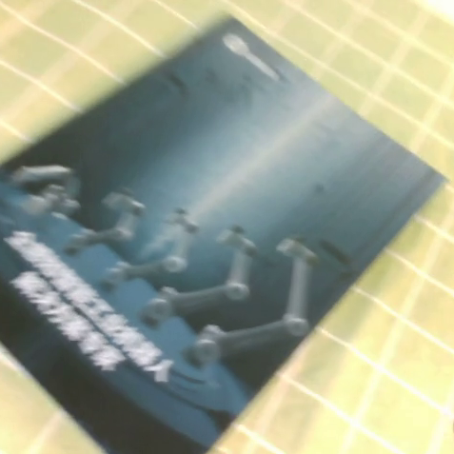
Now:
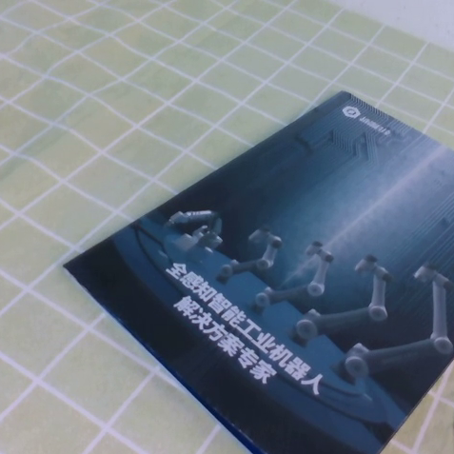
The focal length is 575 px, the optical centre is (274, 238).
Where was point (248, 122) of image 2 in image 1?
[119, 50]
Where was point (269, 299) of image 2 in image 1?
[124, 275]
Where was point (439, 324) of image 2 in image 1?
[295, 303]
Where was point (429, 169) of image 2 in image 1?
[314, 123]
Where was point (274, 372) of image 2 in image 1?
[117, 358]
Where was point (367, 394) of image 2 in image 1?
[213, 379]
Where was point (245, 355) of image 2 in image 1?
[87, 339]
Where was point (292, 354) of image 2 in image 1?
[140, 337]
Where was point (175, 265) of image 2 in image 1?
[19, 233]
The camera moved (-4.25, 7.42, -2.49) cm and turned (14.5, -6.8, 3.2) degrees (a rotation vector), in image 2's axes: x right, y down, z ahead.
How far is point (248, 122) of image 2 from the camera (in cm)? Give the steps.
Same point in image 1: (119, 50)
Lens distortion: small
Corrected for the turn = (119, 50) rotated by (-14.5, 6.8, -3.2) degrees = (190, 211)
Shift in y = 211 - 122 = 89 px
Pixels from centre = 211 - 238 = -27 px
Depth = (focal length × move down - pixels from centre × move ahead) / shift = (575 × 7.42 - (-27) × (-2.49)) / 89 = (4266.5 - 67.23) / 89 = 4199.27 / 89 = 47.2 cm
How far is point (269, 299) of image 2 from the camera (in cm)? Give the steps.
Same point in image 1: (124, 275)
Lens distortion: small
Corrected for the turn = (124, 275) rotated by (-14.5, 6.8, -3.2) degrees = (196, 431)
Shift in y = 431 - 299 = 132 px
Pixels from centre = 431 - 238 = 193 px
Depth = (focal length × move down - pixels from centre × move ahead) / shift = (575 × 7.42 - 193 × (-2.49)) / 132 = (4266.5 - (-480.57)) / 132 = 4747.07 / 132 = 36.0 cm
